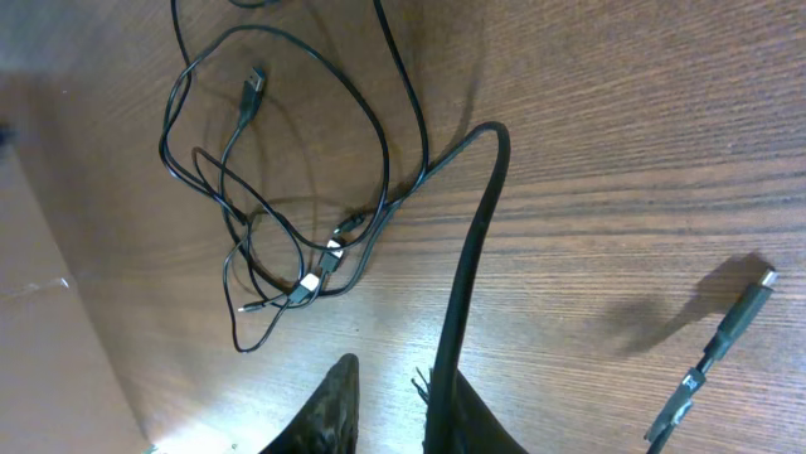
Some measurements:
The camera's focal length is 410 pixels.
Please say distance from gripper finger tip until the small plug located at column 256, row 82.
A. 10.7 inches B. 20.3 inches
A

